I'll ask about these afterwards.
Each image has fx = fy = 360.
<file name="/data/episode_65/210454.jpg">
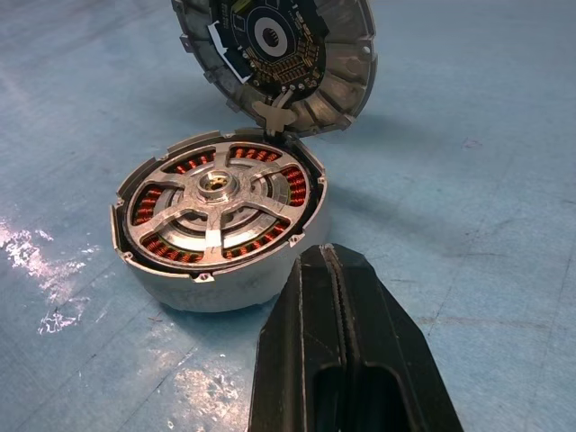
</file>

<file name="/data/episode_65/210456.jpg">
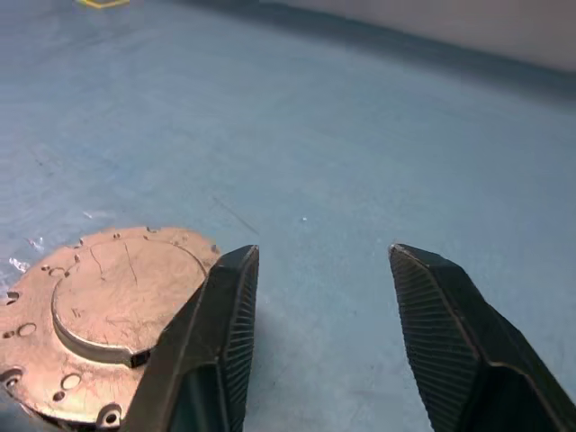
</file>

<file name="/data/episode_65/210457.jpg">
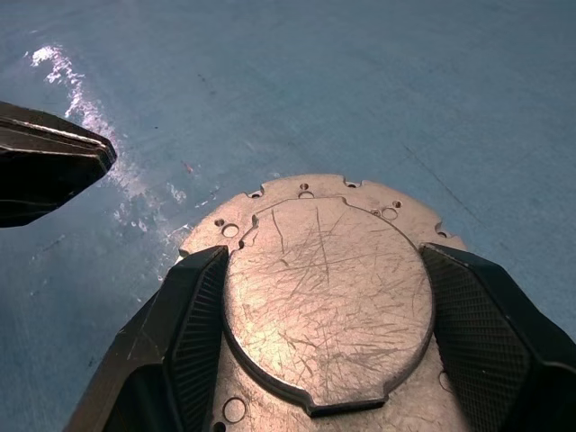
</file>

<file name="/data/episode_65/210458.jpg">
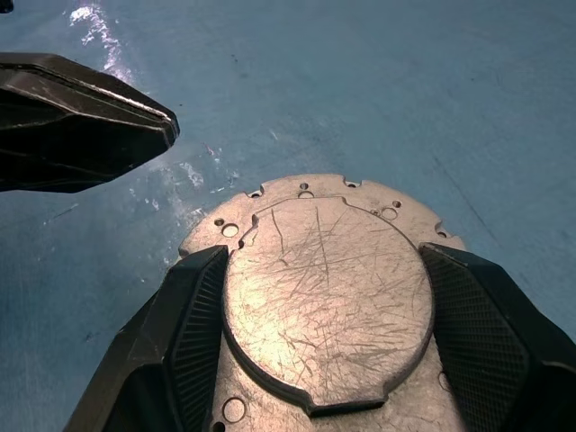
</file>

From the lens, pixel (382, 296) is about 8.9 cm away.
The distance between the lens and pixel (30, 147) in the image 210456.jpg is 30.4 cm.
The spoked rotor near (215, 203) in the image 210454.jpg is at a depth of 15.6 cm.
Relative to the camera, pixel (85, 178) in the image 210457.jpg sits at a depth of 9.1 cm.
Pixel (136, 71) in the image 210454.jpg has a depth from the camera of 35.2 cm.
